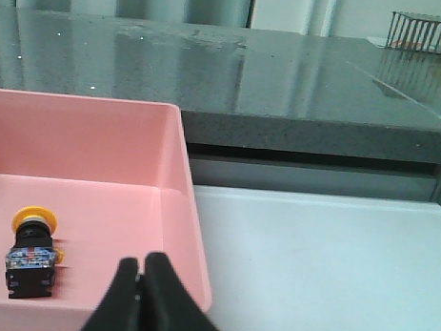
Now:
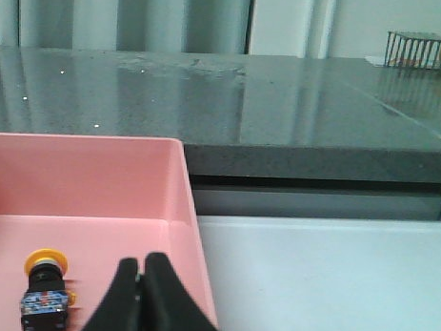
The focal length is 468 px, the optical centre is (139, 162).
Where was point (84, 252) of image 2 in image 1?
[74, 213]
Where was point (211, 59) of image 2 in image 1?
[212, 31]
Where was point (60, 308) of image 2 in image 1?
[47, 264]
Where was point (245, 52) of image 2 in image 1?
[247, 26]
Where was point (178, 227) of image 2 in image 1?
[171, 195]
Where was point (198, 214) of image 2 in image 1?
[194, 184]
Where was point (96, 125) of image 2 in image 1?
[92, 87]
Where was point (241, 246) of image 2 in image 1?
[232, 216]
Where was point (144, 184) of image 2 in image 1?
[138, 149]
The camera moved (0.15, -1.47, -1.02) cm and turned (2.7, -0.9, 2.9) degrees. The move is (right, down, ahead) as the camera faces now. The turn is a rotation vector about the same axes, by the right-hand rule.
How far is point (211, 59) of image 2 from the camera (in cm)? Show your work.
In image 1: (212, 31)
Lens distortion: small
Without the rotation = (212, 31) rotated by (-2.7, 0.9, -2.9) degrees = (213, 51)
Disparity in y = 51 - 59 = -8 px, too small to triangulate
Estimated depth ≈ 106.4 cm
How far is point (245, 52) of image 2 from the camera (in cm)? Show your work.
In image 1: (247, 26)
Lens distortion: small
Without the rotation = (247, 26) rotated by (-2.7, 0.9, -2.9) degrees = (247, 44)
Disparity in y = 44 - 52 = -8 px, too small to triangulate
Estimated depth ≈ 116.0 cm
